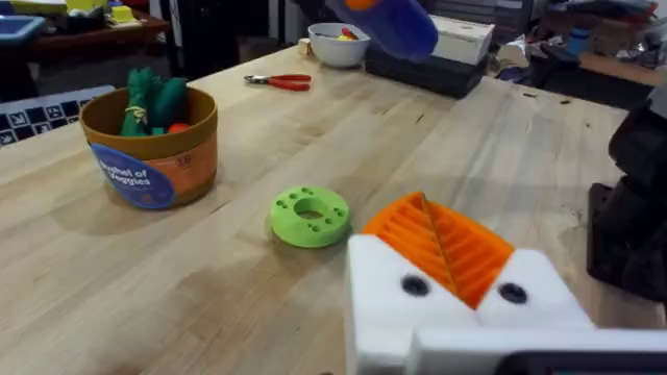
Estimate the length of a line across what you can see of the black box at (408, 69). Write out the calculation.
Physical span ≈ 24.7 cm
Edge pixels: (365, 64), (479, 79)
Apparent span = sqrt((479 - 365)^2 + (79 - 64)^2) = 115 px
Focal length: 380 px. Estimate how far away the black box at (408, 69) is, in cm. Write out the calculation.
Distance from the camera = focal length * physical span / apparent span = 380 * 24.7 / 115 = 81.6 cm
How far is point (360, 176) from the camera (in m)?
0.51
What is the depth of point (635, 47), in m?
1.56
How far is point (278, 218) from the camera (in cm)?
40.1
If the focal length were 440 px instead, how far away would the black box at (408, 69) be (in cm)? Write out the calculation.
Distance from the camera = focal length * physical span / apparent span = 440 * 24.7 / 115 = 94.5 cm
